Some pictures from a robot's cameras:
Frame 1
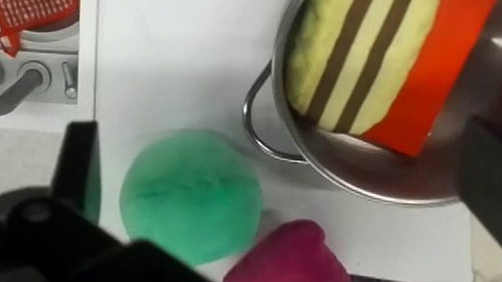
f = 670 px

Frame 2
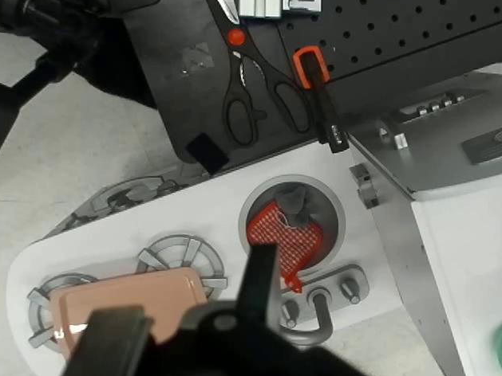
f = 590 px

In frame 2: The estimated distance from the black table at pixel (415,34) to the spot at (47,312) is six hundred eighty millimetres.
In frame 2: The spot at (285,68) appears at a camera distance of six hundred five millimetres.
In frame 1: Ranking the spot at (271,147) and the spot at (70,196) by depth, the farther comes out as the spot at (271,147).
